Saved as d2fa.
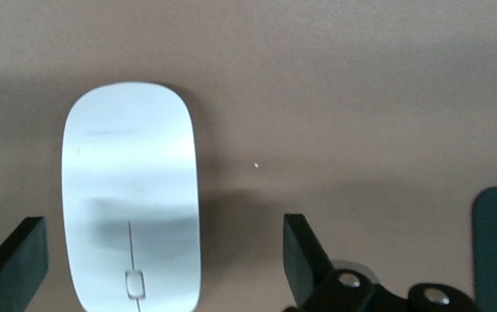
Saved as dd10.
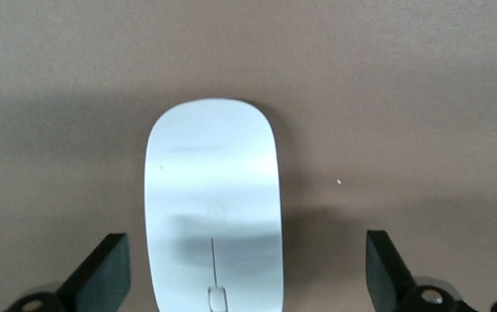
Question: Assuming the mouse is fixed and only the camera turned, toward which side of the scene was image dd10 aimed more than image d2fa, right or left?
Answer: Left.

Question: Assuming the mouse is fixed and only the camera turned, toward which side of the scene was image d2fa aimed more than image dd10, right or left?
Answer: Right.

